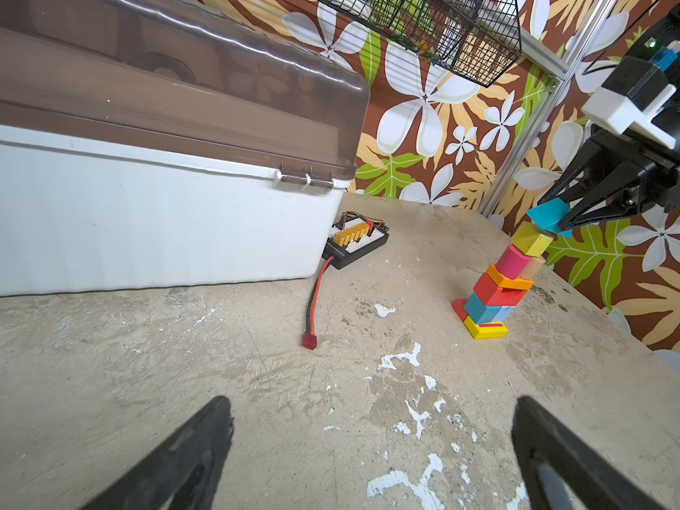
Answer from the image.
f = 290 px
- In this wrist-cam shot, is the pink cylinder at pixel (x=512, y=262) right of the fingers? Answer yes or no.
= Yes.
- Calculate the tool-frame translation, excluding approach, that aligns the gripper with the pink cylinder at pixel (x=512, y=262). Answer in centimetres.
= 17.6 to the right, 7.9 down
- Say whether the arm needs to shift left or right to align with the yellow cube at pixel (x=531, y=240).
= right
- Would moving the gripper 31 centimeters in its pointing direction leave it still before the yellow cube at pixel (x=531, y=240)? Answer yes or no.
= No.
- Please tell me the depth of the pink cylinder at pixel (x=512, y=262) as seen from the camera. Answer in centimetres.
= 34.8
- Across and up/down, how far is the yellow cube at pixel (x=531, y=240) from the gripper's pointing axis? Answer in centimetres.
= 19.1 to the right, 5.1 down
